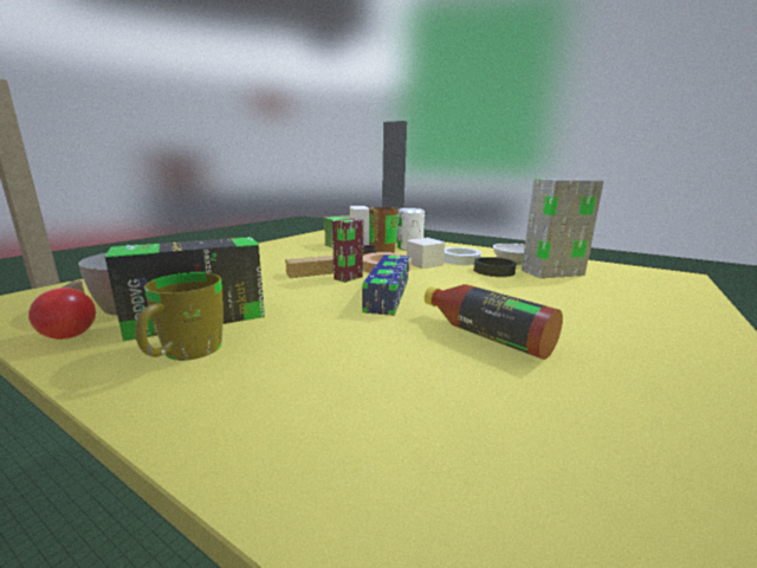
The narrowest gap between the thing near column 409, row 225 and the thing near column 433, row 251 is 102 millimeters.
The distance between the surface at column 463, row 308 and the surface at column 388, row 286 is 122 millimeters.
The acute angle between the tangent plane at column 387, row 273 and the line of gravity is 90 degrees.
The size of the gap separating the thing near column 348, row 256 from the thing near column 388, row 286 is 42 millimeters.
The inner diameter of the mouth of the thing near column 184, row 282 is 77 millimeters.
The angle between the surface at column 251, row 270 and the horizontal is 90 degrees.
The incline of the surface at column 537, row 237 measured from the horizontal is 90 degrees.
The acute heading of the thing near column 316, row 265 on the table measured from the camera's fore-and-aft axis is 65 degrees.
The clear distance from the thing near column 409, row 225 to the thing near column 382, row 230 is 19 millimeters.
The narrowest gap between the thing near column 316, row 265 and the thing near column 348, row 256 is 22 millimeters.
